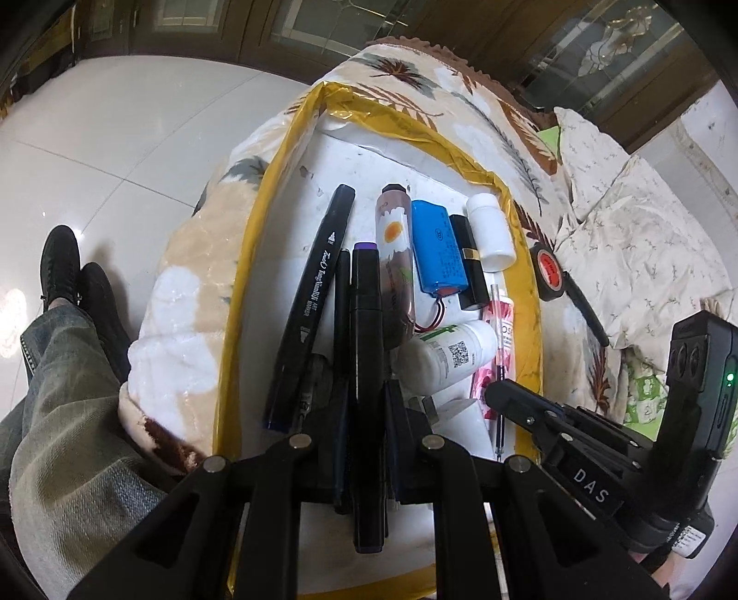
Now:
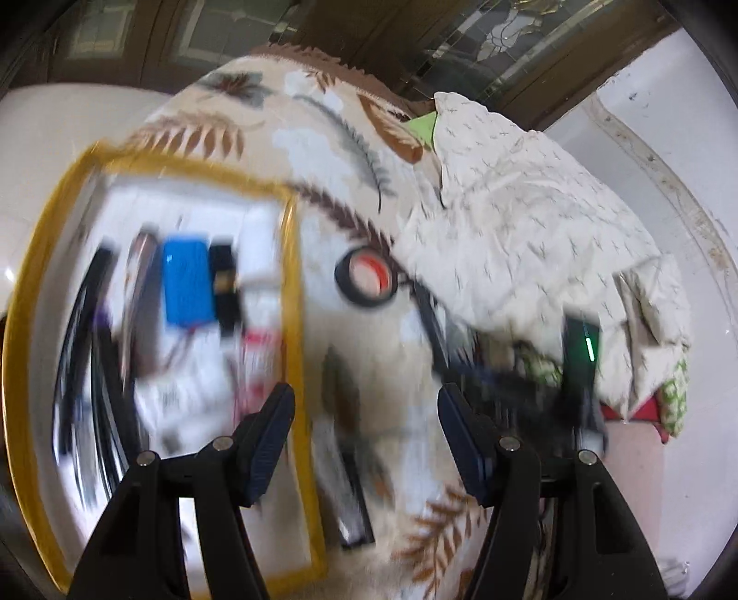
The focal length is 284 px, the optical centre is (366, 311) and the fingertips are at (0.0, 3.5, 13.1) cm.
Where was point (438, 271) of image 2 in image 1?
[584, 275]
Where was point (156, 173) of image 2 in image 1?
[391, 134]
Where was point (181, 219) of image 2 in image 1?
[409, 185]
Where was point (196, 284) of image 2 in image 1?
[452, 248]
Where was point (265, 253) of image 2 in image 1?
[505, 235]
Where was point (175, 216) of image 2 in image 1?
[404, 181]
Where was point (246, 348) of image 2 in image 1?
[496, 317]
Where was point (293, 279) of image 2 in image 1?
[526, 263]
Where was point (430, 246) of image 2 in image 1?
[580, 254]
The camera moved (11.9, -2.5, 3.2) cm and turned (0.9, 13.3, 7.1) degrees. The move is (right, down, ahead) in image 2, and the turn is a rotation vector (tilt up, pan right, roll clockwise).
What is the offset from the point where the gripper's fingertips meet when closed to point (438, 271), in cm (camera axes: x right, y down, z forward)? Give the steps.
Match in image 1: (584, 275)
Lens distortion: too large to triangulate
Depth ≈ 30.4 cm
Right of the camera ≈ 7.9 cm
Down from the camera ≈ -4.5 cm
From the fingertips = (right, down, depth) - fingertips = (7.9, -4.5, 30.4) - (0.0, 3.5, 13.1) = (7.9, -8.0, 17.3) cm
Would closing now pinch that exact spot? no
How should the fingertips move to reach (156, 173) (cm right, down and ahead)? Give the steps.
Match in image 1: (391, 134)
Lens distortion: too large to triangulate
Depth ≈ 15.2 cm
Right of the camera ≈ -15.9 cm
Down from the camera ≈ -10.4 cm
From the fingertips = (right, down, depth) - fingertips = (-15.9, -10.4, 15.2) - (0.0, 3.5, 13.1) = (-15.9, -13.9, 2.1) cm
Would closing now pinch that exact spot? no
